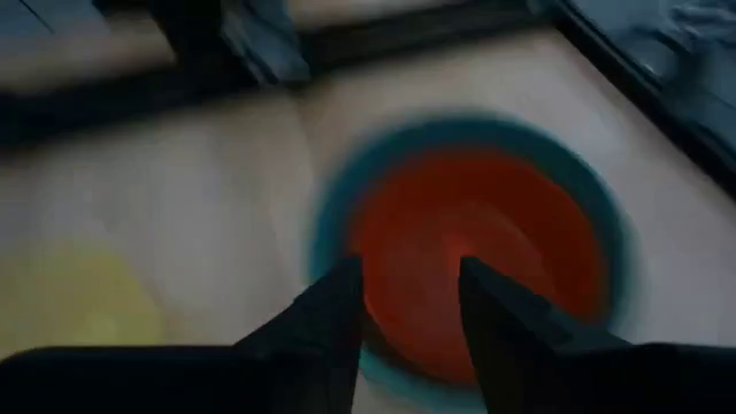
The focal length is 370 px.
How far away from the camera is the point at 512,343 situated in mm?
70

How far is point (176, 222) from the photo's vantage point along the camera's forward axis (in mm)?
293

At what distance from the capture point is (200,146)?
0.335 metres

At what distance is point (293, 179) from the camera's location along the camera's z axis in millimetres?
313

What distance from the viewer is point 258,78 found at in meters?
0.344

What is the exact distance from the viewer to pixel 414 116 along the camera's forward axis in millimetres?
346

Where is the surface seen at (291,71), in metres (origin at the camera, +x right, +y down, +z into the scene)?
(-0.073, -0.126, 0.344)

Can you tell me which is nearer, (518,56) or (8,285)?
(8,285)

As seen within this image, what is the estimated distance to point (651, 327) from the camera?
0.242 m

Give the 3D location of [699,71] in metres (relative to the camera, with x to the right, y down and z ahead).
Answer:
(0.282, -0.117, 0.316)

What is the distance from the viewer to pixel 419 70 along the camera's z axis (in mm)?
381

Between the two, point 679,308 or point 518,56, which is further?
point 518,56

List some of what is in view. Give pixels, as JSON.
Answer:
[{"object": "orange bowl", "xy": [483, 242]}]

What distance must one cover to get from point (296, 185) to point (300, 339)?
257 millimetres

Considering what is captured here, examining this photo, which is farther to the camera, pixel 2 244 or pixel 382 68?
pixel 382 68

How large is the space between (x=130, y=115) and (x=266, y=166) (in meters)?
0.147

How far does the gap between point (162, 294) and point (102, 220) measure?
9.2cm

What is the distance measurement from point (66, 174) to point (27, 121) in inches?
2.48
